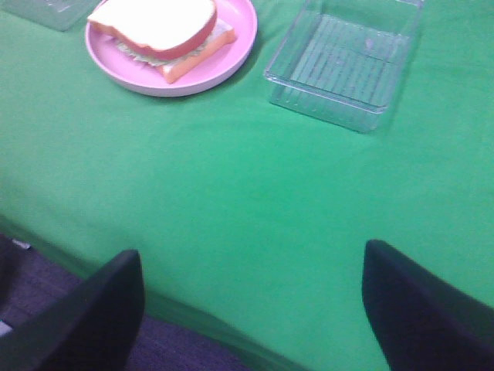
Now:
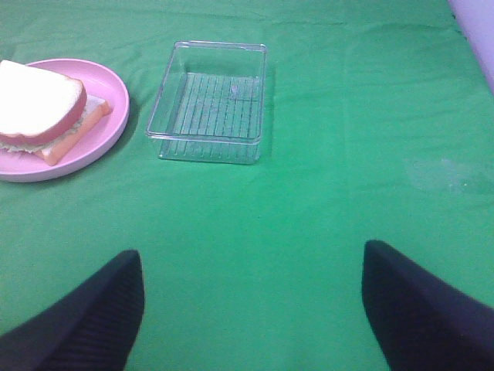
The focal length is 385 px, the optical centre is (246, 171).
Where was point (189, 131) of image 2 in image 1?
[307, 81]
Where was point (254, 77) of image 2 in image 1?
[396, 34]
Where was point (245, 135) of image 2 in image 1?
[366, 99]
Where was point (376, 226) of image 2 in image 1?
[491, 242]
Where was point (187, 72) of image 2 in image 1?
[322, 12]
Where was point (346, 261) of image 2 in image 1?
[444, 269]
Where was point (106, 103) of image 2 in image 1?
[233, 30]
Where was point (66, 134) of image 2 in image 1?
[189, 55]
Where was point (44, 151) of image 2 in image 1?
[165, 68]
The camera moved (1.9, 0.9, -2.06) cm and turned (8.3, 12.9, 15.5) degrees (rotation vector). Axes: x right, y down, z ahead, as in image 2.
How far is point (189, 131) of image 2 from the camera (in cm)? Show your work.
In image 1: (307, 81)
Lens distortion: small
Corrected for the turn = (307, 81) rotated by (-8.3, -12.9, -15.5) degrees = (202, 137)
Shift in x = 202 − 189 = 13 px
Pixels from centre = 202 − 246 = -44 px
Depth = (focal length × move right − pixels from centre × move ahead) ÷ shift = (385 × 1.9 − (-44) × (-2.06)) ÷ 13 = (731.5 − 90.64) ÷ 13 = 640.86 ÷ 13 = 49.3 cm
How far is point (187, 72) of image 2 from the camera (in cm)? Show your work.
In image 1: (322, 12)
Lens distortion: small
Corrected for the turn = (322, 12) rotated by (-8.3, -12.9, -15.5) degrees = (198, 72)
Shift in x = 198 − 187 = 11 px
Pixels from centre = 198 − 246 = -48 px
Depth = (focal length × move right − pixels from centre × move ahead) ÷ shift = (385 × 1.9 − (-48) × (-2.06)) ÷ 11 = (731.5 − 98.88) ÷ 11 = 632.62 ÷ 11 = 57.5 cm
